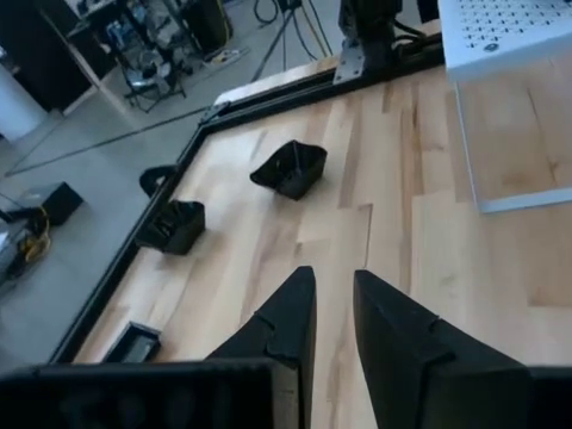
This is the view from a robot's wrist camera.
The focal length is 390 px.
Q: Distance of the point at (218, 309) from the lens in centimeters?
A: ~42.7 centimeters.
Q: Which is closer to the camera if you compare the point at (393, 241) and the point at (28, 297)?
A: The point at (393, 241).
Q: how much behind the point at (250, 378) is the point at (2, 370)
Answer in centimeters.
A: ~203.6 centimeters.
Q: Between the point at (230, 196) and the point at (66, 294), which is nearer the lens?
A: The point at (230, 196).
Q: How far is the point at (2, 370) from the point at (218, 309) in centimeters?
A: ~229.0 centimeters.
